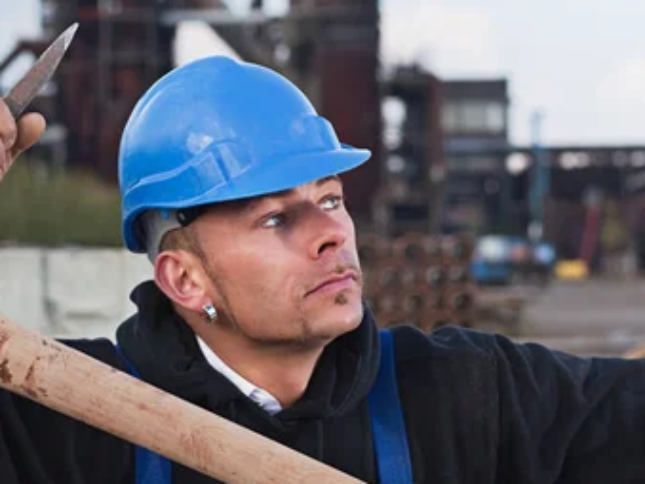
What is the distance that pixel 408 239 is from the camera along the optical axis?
11.9 metres

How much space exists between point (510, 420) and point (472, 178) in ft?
150

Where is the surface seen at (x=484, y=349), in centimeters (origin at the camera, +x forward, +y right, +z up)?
(239, 27, -18)

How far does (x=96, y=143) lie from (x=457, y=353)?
21083mm

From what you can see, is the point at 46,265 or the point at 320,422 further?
the point at 46,265

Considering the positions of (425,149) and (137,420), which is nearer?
(137,420)

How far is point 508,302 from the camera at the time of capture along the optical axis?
17008 mm

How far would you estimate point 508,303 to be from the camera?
669 inches

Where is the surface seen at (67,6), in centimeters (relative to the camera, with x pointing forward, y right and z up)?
(2364, -426, 393)

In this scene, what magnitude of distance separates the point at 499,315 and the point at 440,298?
5.80m

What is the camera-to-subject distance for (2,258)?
4.43 metres

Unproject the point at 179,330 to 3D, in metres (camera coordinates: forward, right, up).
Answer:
(2.34, -0.24, -0.15)

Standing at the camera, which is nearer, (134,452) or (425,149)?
(134,452)

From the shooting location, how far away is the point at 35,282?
4482 mm

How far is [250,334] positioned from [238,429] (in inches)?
10.9

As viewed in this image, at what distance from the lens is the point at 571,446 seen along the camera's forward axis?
2.34 m

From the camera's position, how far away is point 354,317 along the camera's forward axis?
2.19m

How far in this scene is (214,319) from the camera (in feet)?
7.45

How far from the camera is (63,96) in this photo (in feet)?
76.7

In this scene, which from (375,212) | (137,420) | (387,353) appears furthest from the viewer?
(375,212)

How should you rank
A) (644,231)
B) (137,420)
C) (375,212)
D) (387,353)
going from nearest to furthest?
(137,420) → (387,353) → (375,212) → (644,231)

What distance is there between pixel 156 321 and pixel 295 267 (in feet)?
0.96

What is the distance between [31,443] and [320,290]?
53 centimetres
